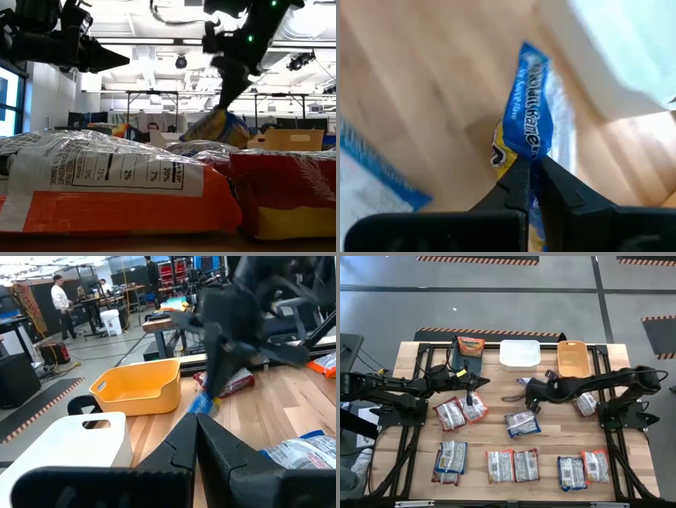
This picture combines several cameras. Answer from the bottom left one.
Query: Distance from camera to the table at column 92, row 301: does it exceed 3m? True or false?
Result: true
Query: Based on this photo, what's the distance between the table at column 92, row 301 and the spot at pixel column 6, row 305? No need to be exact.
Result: Roughly 2.0m in a straight line.
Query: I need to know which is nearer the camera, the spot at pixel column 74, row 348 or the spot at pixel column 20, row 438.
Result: Looks like the spot at pixel column 20, row 438.
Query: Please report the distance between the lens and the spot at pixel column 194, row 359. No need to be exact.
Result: The camera is 0.7m from the spot at pixel column 194, row 359.
